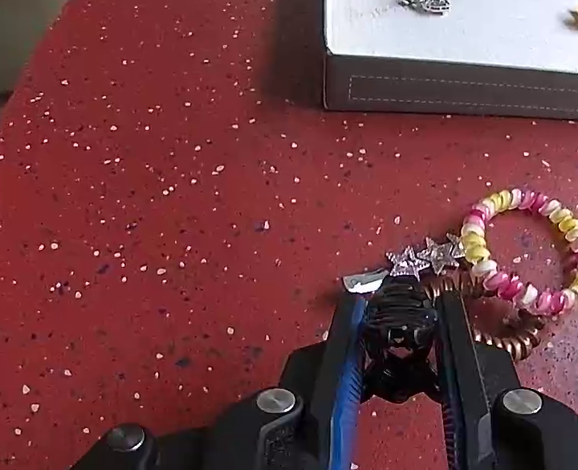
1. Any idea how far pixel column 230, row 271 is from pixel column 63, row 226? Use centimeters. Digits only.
8.8
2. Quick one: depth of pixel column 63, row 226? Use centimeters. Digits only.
21.9
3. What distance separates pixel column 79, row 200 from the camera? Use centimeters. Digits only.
22.8
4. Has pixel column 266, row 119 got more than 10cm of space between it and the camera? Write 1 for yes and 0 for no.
1
